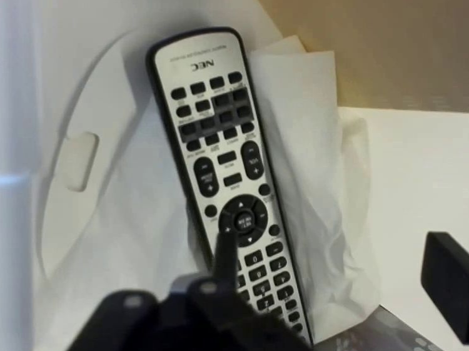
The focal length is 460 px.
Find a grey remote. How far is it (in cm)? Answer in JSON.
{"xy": [202, 88], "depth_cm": 22.6}
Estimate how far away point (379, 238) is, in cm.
32.4
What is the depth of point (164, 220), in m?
0.243
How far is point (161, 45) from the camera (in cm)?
21.7
